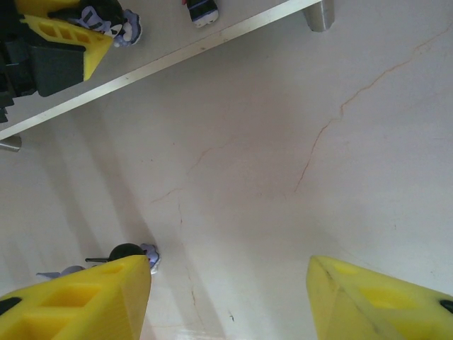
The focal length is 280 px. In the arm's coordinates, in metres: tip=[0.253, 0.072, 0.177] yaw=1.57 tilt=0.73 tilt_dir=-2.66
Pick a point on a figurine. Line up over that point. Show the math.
Figurine: at (104, 17)
Where the gripper would land: (300, 237)
Offset right in the image ≈ -0.124 m
Offset up in the image ≈ 0.169 m
Image right, in the arm's axes = (cos(yaw), sin(yaw)) = (cos(1.57), sin(1.57)) = (0.001, 1.000)
Image up, in the arm's axes = (-sin(yaw), cos(yaw)) = (-1.000, 0.001)
Move = offset right × image right + offset up × image up = -0.124 × (0.001, 1.000) + 0.169 × (-1.000, 0.001) = (-0.169, -0.124) m
Goal = tip + move = (0.253, 0.072) + (-0.169, -0.124) = (0.084, -0.052) m
Distance to move = √((-0.169)² + (-0.124)²) = 0.210 m
Lined up to begin with (within 0.02 m)? 0.210 ≥ 0.02, so no
